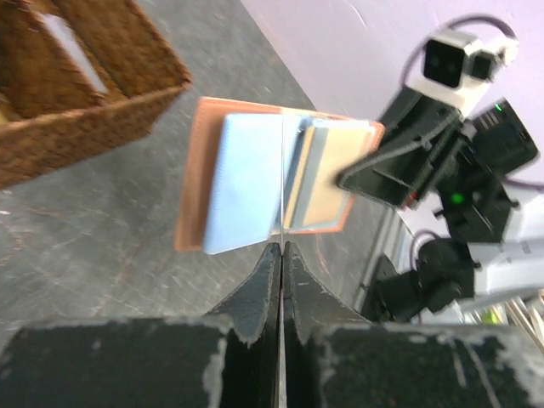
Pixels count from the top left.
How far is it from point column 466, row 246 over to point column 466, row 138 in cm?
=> 22.1 centimeters
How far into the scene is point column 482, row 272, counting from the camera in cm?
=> 45.5 centimeters
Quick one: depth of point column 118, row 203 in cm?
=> 31.3 centimeters
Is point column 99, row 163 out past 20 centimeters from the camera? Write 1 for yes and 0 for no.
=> 1
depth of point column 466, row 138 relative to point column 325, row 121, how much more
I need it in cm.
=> 5.9 centimeters
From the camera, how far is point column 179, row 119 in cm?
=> 42.4 centimeters
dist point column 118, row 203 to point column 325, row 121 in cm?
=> 18.5 centimeters
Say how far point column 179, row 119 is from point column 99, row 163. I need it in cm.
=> 12.9 centimeters
